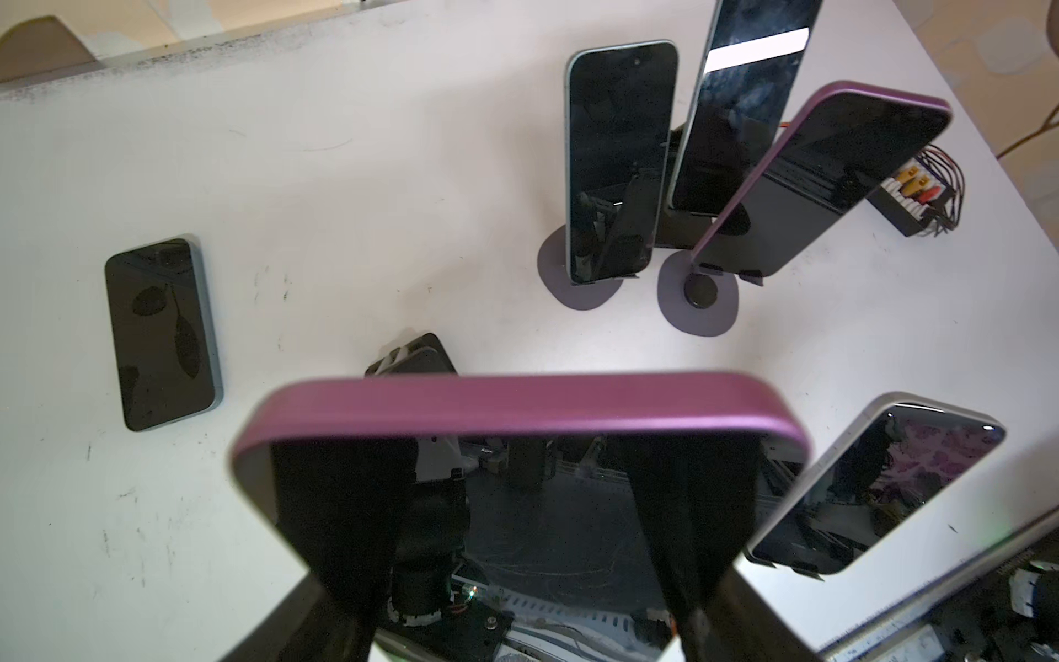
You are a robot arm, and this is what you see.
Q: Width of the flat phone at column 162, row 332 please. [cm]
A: 8.0 cm.
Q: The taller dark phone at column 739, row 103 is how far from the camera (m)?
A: 0.278 m.
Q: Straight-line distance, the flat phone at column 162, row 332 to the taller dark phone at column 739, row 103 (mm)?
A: 497 mm.
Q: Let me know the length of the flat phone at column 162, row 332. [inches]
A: 5.9 in.
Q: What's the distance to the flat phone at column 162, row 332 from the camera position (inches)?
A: 12.3 in.
